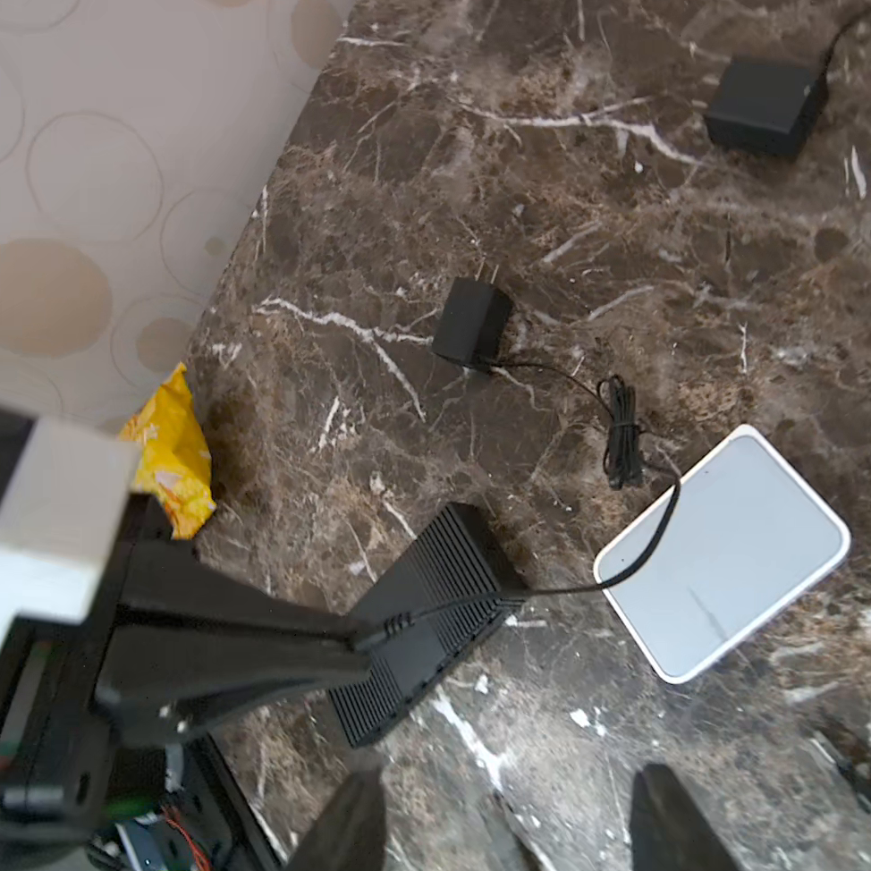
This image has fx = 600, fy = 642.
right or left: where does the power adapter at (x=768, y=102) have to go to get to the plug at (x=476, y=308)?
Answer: left
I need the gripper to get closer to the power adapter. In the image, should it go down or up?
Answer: up
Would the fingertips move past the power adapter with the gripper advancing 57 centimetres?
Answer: yes
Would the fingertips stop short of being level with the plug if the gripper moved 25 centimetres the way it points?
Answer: yes
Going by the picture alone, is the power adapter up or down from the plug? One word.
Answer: up
